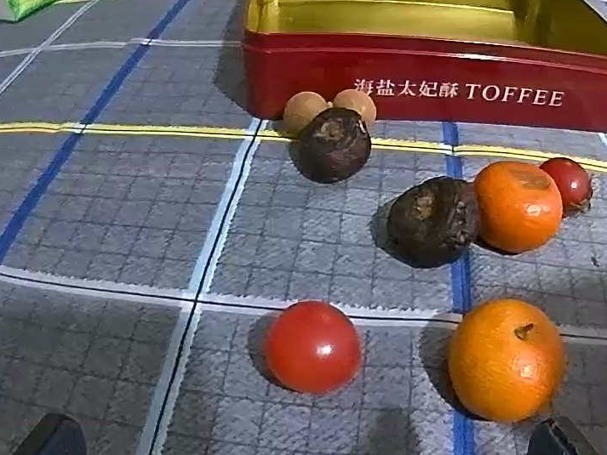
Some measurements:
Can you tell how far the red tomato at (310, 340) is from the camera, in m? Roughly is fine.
0.16 m

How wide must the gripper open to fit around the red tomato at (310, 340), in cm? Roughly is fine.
3 cm

